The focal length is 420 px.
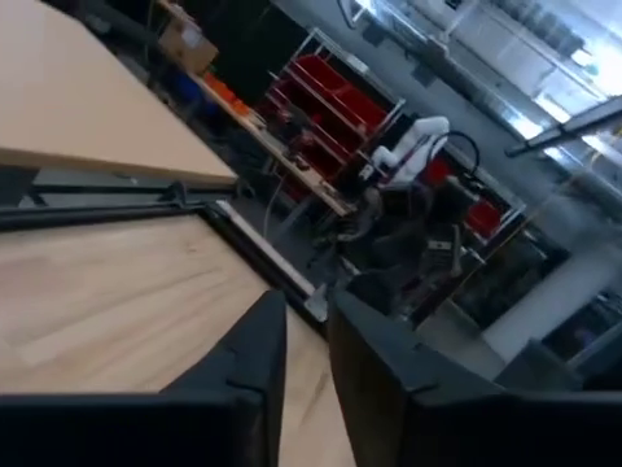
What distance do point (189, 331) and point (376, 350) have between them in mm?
501

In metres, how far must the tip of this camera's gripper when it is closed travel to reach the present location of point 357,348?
0.030

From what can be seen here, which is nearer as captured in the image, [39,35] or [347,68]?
[39,35]

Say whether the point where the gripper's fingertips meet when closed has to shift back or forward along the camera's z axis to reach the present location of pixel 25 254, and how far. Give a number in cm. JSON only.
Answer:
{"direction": "forward", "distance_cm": 31.3}

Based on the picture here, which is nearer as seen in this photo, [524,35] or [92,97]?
[92,97]

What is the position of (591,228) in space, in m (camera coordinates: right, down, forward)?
(2.955, -0.045, 4.672)

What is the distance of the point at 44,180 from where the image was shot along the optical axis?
582 mm

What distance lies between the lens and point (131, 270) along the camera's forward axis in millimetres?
542

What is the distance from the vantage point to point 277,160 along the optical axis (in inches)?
118.07

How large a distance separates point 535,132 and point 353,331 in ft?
14.982

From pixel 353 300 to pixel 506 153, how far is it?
4.899 metres

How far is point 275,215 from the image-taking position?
3.969 metres

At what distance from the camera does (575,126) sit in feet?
9.485

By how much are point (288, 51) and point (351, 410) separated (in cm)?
438.3

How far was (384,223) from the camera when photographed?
643 millimetres

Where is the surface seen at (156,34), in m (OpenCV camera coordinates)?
(-1.091, -1.399, 2.866)

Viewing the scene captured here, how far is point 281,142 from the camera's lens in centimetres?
317.0

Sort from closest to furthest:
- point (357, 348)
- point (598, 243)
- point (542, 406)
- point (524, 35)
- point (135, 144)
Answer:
1. point (542, 406)
2. point (357, 348)
3. point (135, 144)
4. point (524, 35)
5. point (598, 243)

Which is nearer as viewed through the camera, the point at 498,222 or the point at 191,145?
the point at 191,145

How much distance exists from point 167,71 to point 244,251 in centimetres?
271.7

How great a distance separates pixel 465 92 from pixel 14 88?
13.936 ft

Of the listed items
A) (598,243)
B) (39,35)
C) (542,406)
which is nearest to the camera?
(542,406)

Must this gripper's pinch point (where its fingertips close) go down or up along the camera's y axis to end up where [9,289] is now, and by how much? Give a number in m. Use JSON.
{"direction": "down", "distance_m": 0.034}

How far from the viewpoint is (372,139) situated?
4.019m

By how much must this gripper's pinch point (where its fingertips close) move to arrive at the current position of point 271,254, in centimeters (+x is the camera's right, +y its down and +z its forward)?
(-9.3, 2.9, 84.4)

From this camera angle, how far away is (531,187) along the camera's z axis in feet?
15.165

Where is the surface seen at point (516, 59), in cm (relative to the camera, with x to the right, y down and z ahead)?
(183.6, -156.6, 393.0)
